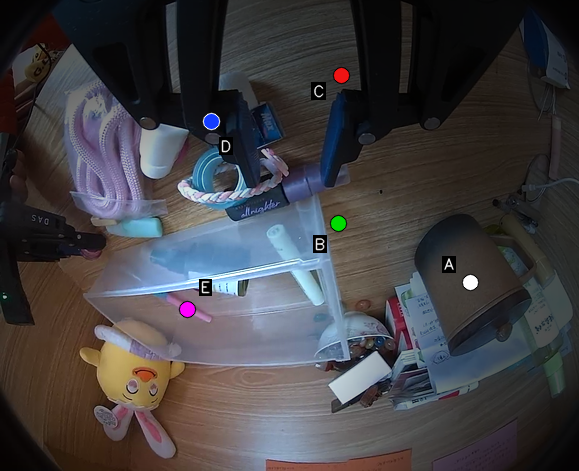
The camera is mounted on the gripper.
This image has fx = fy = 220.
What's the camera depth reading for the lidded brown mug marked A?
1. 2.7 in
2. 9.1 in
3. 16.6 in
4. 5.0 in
4. 5.0 in
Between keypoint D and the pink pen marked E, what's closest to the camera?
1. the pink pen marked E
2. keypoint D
2. keypoint D
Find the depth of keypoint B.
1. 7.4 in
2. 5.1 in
1. 7.4 in
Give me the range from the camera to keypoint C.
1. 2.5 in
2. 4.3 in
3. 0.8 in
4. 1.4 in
2. 4.3 in
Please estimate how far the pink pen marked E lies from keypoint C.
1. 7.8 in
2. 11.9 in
2. 11.9 in
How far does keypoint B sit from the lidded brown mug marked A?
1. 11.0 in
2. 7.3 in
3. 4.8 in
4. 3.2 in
3. 4.8 in
